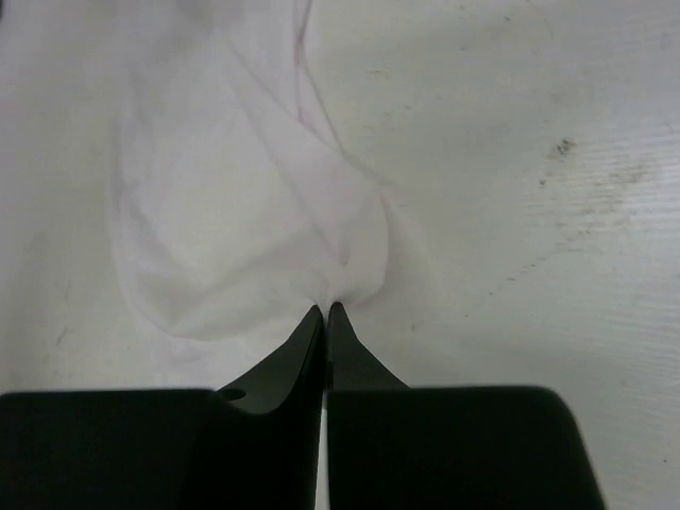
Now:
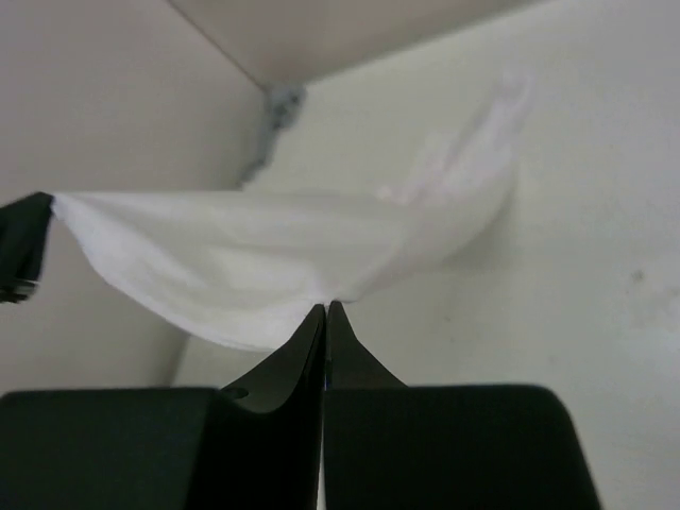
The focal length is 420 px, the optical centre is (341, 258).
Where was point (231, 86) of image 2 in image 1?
out of view
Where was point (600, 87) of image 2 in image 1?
out of view
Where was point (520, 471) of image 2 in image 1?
on the gripper
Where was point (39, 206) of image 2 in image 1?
moved
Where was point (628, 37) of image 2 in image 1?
out of view
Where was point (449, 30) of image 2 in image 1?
out of view
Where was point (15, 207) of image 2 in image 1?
out of view
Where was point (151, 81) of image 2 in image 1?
out of view
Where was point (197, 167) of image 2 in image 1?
out of view
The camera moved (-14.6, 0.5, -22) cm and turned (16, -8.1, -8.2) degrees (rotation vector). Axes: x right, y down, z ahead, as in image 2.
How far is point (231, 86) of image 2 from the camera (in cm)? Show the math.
Match in image 1: out of view, so can't triangulate
Estimated depth ≈ 99.3 cm
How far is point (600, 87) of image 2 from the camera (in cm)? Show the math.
Match in image 1: out of view, so can't triangulate
Estimated depth ≈ 49.1 cm
